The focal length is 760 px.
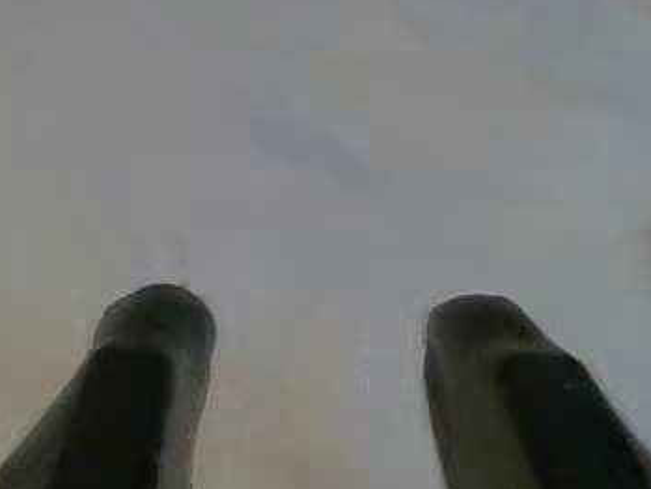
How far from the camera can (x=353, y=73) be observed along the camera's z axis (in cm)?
30.2

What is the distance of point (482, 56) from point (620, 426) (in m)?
0.266

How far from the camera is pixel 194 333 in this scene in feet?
0.289

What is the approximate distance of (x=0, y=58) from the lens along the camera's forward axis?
296mm

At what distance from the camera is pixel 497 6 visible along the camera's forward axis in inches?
13.90

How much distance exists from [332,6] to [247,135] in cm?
10.9

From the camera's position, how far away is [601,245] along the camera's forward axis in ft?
0.779

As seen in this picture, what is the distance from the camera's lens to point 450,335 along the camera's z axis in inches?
3.67

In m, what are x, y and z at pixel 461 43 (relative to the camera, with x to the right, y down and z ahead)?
(0.057, -0.084, 0.326)

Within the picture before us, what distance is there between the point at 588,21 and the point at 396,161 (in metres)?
0.143

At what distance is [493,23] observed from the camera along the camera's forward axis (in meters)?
0.341

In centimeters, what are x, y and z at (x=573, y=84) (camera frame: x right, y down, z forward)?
(9.7, -6.2, 30.6)

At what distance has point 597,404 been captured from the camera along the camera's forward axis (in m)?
0.074

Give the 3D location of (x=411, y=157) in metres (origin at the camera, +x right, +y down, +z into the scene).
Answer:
(0.029, -0.029, 0.263)

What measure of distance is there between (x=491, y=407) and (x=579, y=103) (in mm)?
246

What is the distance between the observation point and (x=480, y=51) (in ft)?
1.058

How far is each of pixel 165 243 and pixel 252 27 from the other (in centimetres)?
14.1
